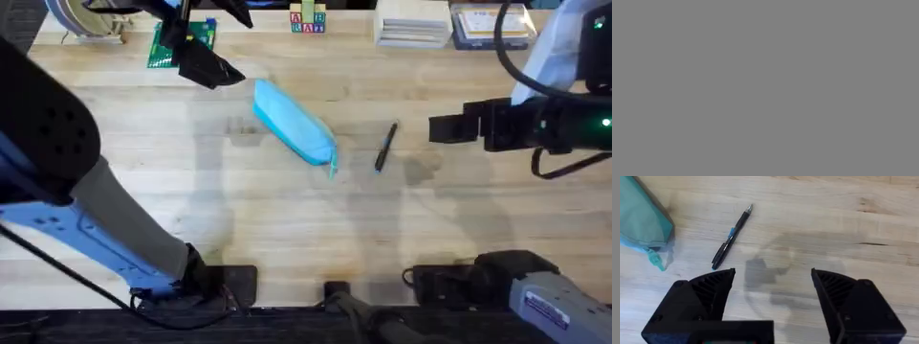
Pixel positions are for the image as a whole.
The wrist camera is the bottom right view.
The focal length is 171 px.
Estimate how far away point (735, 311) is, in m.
0.34
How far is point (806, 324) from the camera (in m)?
0.34
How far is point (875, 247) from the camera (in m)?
0.33
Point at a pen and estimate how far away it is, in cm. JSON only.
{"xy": [731, 237], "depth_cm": 32.9}
